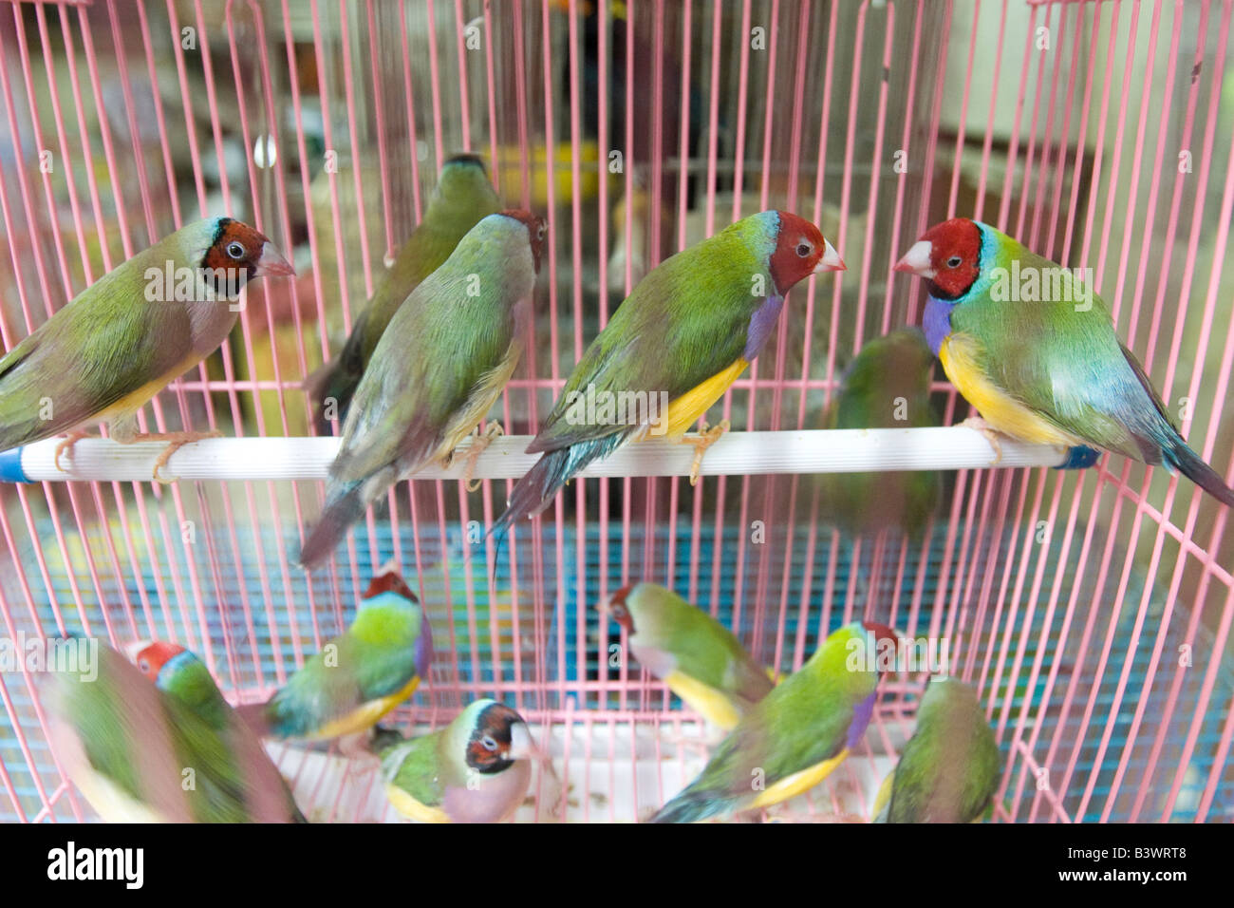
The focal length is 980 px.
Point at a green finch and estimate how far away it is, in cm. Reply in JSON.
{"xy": [433, 369], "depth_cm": 24.4}
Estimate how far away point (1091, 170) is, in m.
0.26
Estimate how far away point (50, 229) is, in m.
0.25
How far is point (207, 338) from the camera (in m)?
0.25
